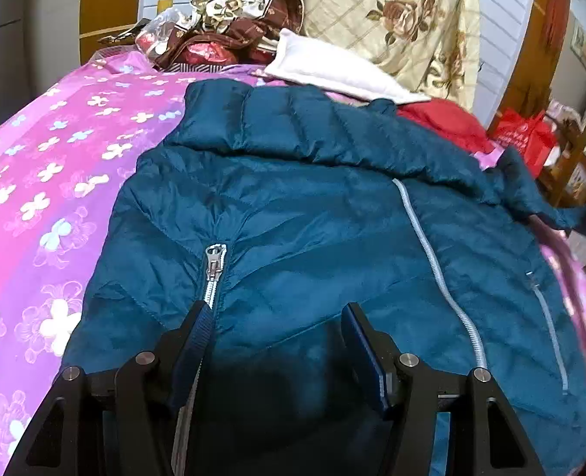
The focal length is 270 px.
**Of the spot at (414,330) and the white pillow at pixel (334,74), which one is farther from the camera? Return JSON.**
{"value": "white pillow at pixel (334,74)"}

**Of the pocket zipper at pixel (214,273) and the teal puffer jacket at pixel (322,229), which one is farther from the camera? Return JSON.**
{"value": "teal puffer jacket"}

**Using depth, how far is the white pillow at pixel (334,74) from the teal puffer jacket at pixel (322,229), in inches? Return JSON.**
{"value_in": 21.8}

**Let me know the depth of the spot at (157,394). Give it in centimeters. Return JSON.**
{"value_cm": 6.0}

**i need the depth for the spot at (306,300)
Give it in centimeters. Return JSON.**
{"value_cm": 14.5}

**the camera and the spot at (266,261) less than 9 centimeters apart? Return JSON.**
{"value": false}

